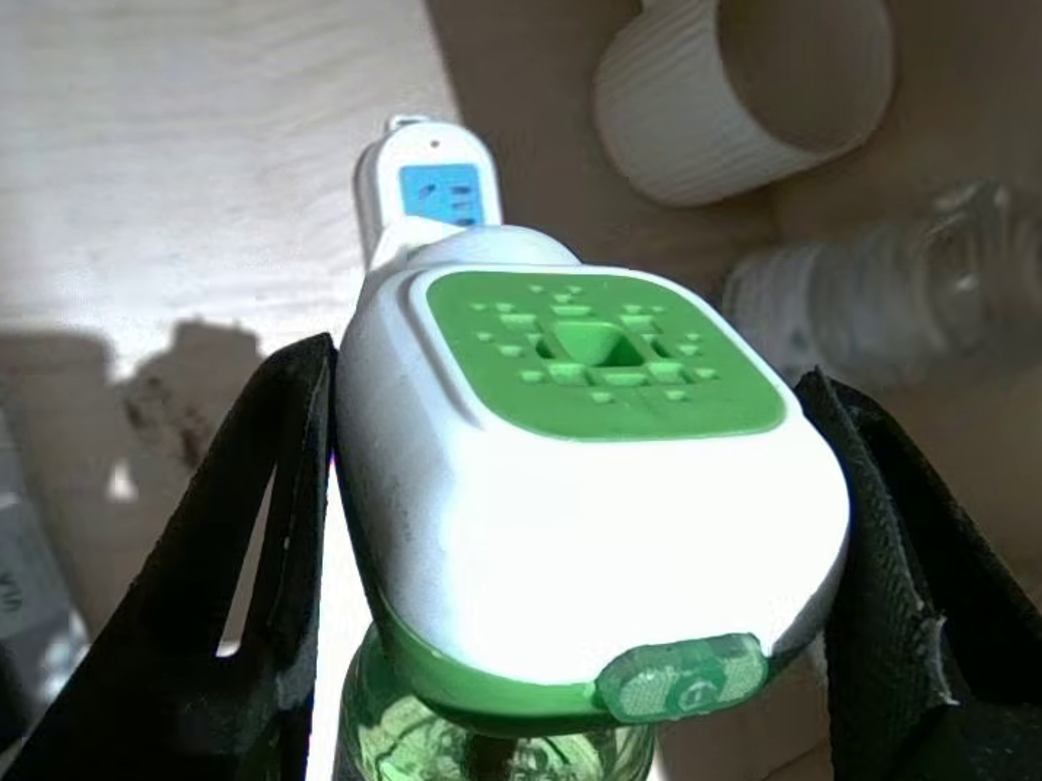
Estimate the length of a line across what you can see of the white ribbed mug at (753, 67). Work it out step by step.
Physical span ≈ 11.7 cm
Opposite edges: (621, 30), (886, 104)
Span in the image = √((886 - 621)² + (104 - 30)²) = 275 px
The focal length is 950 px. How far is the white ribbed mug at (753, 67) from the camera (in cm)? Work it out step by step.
Depth = focal length · physical span / span in the image = 950 · 11.7 / 275 = 40.4 cm
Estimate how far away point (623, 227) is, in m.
0.451
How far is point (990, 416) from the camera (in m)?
0.408
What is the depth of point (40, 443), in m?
0.354
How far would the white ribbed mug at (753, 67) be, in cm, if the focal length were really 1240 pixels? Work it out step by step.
Depth = focal length · physical span / span in the image = 1240 · 11.7 / 275 = 52.8 cm
